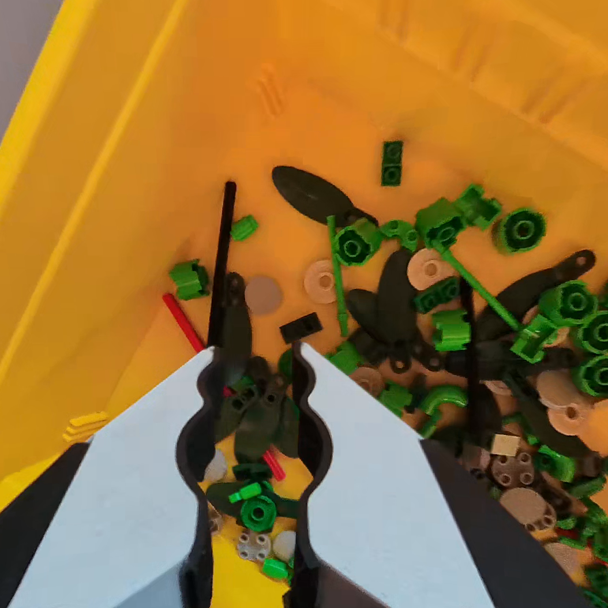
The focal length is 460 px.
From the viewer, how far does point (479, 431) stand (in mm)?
181

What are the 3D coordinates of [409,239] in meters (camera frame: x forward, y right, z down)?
(0.190, 0.039, -0.022)

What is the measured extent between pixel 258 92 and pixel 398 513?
160 mm

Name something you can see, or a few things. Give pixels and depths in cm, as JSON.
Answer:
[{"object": "yellow bin", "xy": [307, 18], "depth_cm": 16.8}, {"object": "long black axle", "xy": [223, 258], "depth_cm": 19.7}, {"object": "red axle", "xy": [184, 321], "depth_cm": 19.9}]

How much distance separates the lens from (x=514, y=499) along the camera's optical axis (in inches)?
7.05

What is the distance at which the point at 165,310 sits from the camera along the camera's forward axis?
20.4 centimetres

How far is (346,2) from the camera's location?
0.152m

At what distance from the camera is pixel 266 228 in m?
0.202

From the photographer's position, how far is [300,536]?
0.070 m

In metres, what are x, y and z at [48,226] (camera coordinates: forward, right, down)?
(0.124, -0.069, -0.019)

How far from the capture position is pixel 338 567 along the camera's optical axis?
64 mm

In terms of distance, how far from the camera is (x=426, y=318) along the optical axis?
19.5 centimetres
